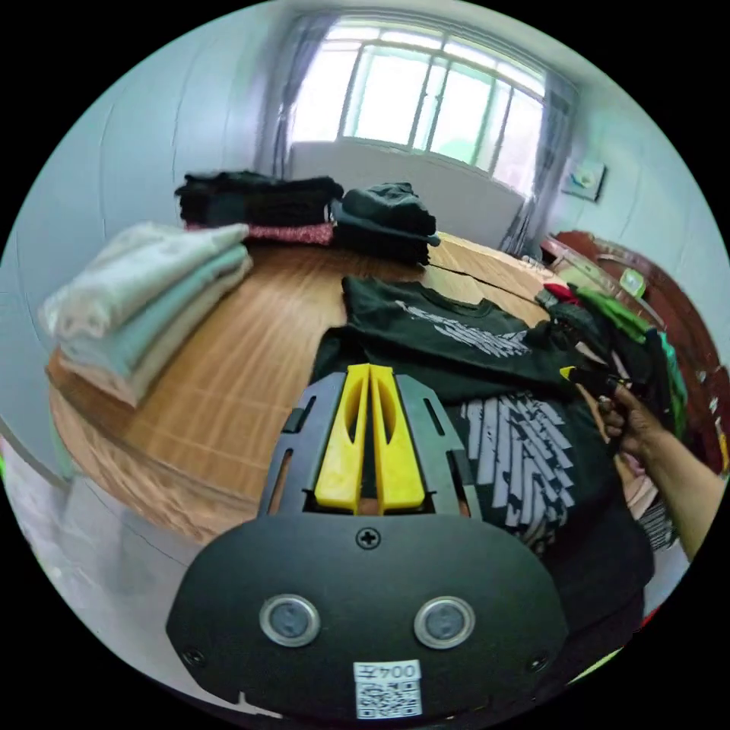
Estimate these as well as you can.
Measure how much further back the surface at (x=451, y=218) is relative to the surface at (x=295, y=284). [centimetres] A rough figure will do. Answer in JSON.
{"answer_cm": 144}
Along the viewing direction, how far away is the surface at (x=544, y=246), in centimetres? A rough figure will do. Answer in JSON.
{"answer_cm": 153}
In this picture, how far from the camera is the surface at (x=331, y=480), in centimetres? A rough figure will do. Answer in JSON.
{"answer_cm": 7}
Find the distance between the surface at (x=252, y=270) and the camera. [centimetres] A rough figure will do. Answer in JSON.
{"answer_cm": 50}
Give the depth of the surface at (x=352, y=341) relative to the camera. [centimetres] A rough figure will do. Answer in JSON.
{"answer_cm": 33}
